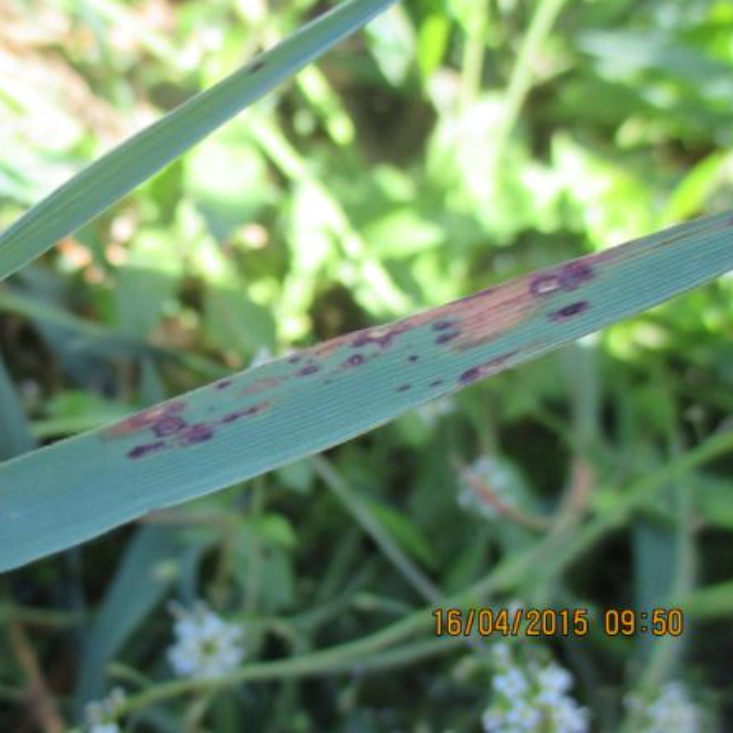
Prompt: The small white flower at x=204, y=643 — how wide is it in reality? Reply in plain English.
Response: About 1.3cm across.

